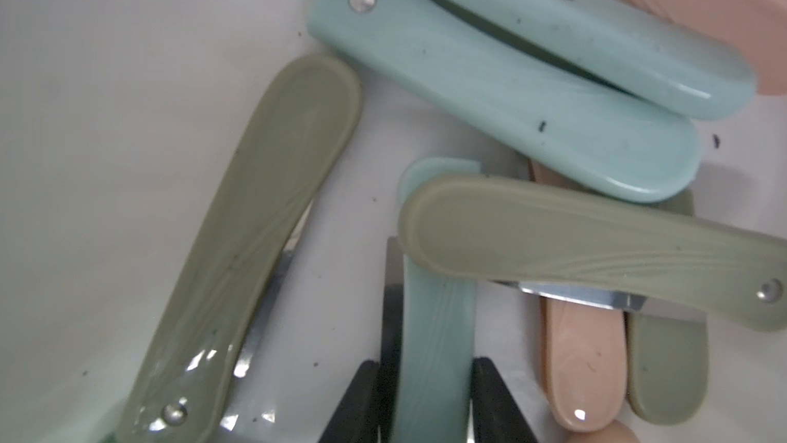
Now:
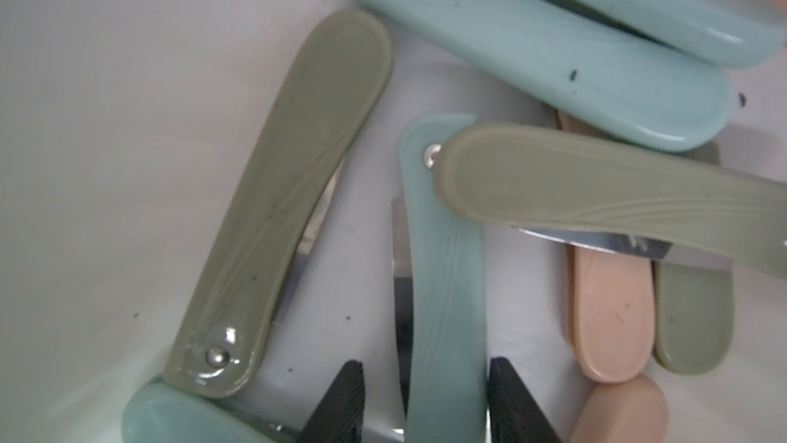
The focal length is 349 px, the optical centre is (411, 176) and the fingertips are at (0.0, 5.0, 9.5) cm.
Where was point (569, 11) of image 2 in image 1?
[540, 60]
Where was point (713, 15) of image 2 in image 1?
[680, 70]
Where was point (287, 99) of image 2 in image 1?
[249, 147]
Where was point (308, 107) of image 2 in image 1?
[271, 155]
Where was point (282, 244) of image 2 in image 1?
[245, 294]
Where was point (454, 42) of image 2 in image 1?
[423, 89]
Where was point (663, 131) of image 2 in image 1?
[634, 183]
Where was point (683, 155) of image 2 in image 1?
[655, 206]
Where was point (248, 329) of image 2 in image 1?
[208, 384]
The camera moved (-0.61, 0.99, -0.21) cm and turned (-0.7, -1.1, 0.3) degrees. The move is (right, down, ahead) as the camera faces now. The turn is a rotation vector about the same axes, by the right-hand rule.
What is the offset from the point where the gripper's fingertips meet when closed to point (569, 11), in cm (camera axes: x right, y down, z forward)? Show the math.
Match in image 1: (540, 60)
Lens distortion: small
Corrected for the turn = (540, 60) rotated by (0.7, 1.1, -0.3) degrees = (548, 54)
Disparity in y = 54 - 11 = 43 px
Pixels from centre = 54 - 176 = -122 px
Depth = (focal length * move down - pixels from centre * move ahead) / disparity = (349 * 0.99 - (-122) * (-0.21)) / 43 = (345.51 - 25.62) / 43 = 319.89 / 43 = 7.4 cm
Right of the camera ~ 3.4 cm
Down from the camera ~ -3.3 cm
From the fingertips = (right, down, depth) - fingertips = (3.4, -3.3, 7.4) - (0.0, 5.0, 9.5) = (3.4, -8.3, -2.1) cm
Is that point where the fingertips would close? no
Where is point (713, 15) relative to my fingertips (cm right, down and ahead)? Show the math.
Match in image 1: (680, 70)
Lens distortion: small
Corrected for the turn = (680, 70) rotated by (0.7, 1.1, -0.3) degrees = (691, 62)
Disparity in y = 62 - 15 = 47 px
Pixels from centre = 62 - 176 = -114 px
Depth = (focal length * move down - pixels from centre * move ahead) / disparity = (349 * 0.99 - (-114) * (-0.21)) / 47 = (345.51 - 23.94) / 47 = 321.57 / 47 = 6.8 cm
Right of the camera ~ 5.9 cm
Down from the camera ~ -3.0 cm
From the fingertips = (right, down, depth) - fingertips = (5.9, -3.0, 6.8) - (0.0, 5.0, 9.5) = (5.9, -8.0, -2.7) cm
Is that point where the fingertips would close? no
